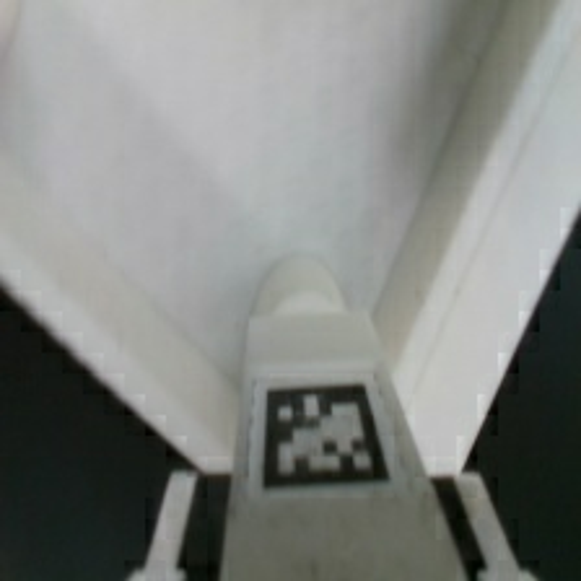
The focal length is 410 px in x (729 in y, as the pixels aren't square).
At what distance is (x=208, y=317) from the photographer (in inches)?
5.32

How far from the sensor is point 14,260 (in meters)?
0.110

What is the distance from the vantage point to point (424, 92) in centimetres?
13.0

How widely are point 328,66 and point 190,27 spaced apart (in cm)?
4.2

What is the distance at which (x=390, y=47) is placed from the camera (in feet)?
0.419

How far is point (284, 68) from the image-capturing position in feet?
0.413

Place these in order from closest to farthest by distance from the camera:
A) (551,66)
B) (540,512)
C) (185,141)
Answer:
(551,66)
(185,141)
(540,512)

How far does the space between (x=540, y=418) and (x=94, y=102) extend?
0.534ft

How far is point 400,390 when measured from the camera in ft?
0.379

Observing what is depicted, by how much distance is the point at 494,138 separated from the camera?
0.352ft

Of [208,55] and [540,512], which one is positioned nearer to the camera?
[208,55]

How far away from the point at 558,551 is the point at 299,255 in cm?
12.1

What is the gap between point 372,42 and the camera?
0.417ft

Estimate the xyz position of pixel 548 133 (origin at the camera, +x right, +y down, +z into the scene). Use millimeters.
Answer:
(67, -23, 108)

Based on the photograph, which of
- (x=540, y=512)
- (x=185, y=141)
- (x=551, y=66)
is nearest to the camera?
(x=551, y=66)

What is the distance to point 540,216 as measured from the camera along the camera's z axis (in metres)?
0.111

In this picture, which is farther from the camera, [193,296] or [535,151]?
[193,296]

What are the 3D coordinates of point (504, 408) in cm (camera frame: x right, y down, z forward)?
(7.6, 2.5, 14.8)

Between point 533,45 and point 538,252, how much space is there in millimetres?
31

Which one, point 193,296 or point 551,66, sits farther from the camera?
point 193,296

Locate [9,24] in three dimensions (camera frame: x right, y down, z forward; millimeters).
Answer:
(-82, -42, 118)

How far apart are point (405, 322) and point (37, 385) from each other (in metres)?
0.117
